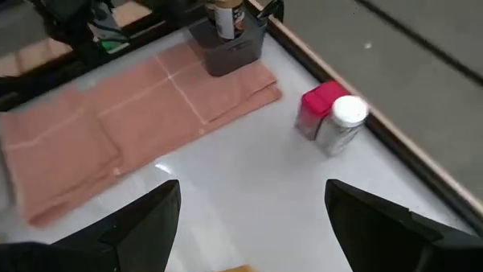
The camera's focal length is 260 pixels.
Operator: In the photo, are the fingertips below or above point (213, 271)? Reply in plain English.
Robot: In the photo, the fingertips are above point (213, 271).
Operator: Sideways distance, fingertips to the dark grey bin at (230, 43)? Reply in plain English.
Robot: To be in line with the dark grey bin at (230, 43), the fingertips should slide 0.013 m to the left.
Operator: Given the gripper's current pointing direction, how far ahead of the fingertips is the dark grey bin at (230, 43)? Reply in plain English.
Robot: For the fingertips to be even with the dark grey bin at (230, 43), the arm must advance 0.430 m.
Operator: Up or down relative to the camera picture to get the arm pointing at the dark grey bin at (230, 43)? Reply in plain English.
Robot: In the camera picture, the vertical way to aim at the dark grey bin at (230, 43) is up.
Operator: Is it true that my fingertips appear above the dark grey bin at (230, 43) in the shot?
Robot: No.
